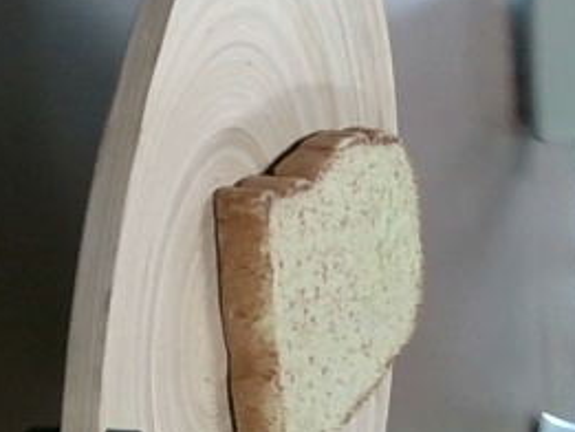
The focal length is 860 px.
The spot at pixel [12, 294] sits 27.9 centimeters from the camera.
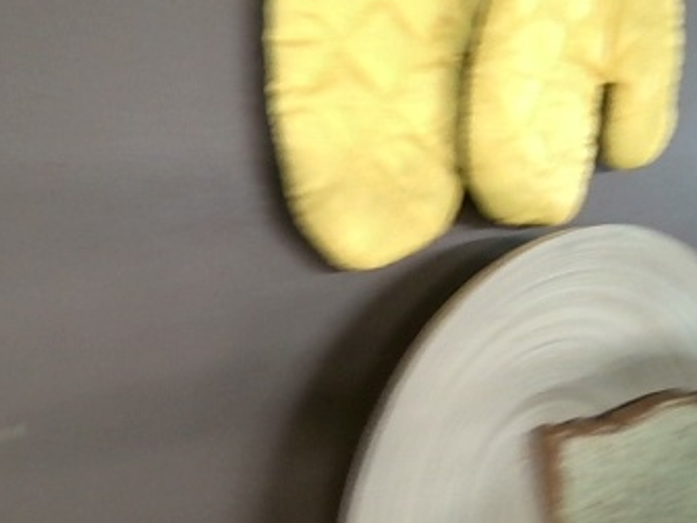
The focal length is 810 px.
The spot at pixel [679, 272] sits 46.1 centimeters from the camera.
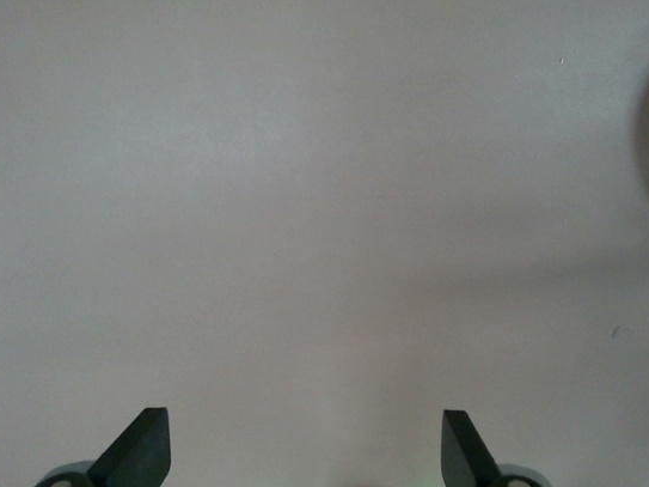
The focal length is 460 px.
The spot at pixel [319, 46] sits 61.1 centimeters from the camera.
